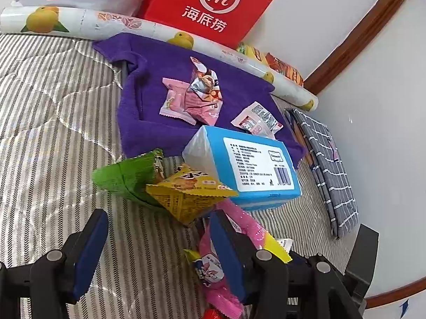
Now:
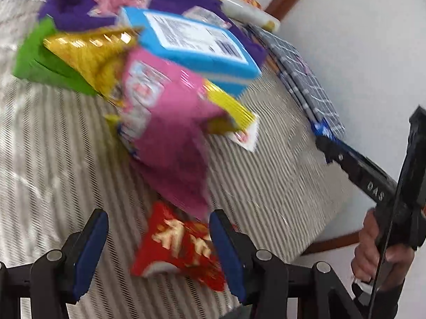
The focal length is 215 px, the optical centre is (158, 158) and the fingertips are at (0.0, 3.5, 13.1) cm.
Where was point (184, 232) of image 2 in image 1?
out of view
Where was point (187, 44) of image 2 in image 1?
[255, 181]
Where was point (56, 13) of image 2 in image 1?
[137, 117]
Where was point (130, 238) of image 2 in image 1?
out of view
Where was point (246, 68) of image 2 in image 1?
[292, 194]
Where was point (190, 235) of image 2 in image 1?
out of view
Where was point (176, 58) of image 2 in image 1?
[245, 199]
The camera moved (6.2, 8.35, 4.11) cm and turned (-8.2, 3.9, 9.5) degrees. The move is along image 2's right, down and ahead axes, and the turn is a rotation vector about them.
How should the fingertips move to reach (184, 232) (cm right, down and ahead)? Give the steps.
Match in image 1: out of view, so can't triangulate
Depth ≈ 13.6 cm
Right of the camera ≈ 1.7 cm
Down from the camera ≈ 4.9 cm
Offset = (right, down, depth) - fingertips = (1.7, 4.9, 13.6) - (0.0, 3.5, 13.1) = (1.7, 1.4, 0.5) cm
Between the fingers? maybe
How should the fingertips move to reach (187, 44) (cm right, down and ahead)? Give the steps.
Match in image 1: (255, 181)
Lens distortion: too large to triangulate
Depth ≈ 17.8 cm
Right of the camera ≈ 2.7 cm
Down from the camera ≈ -10.6 cm
Offset = (right, down, depth) - fingertips = (2.7, -10.6, 17.8) - (0.0, 3.5, 13.1) = (2.7, -14.1, 4.7) cm
Between the fingers? no
